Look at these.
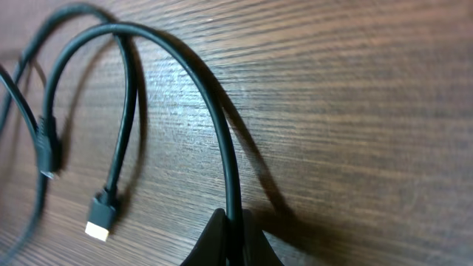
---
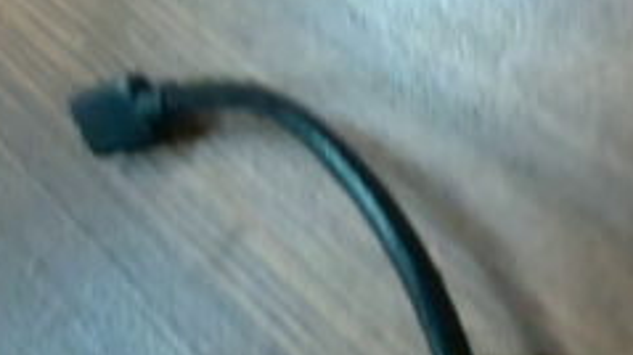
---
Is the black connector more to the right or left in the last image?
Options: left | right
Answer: left
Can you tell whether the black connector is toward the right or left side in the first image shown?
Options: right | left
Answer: left
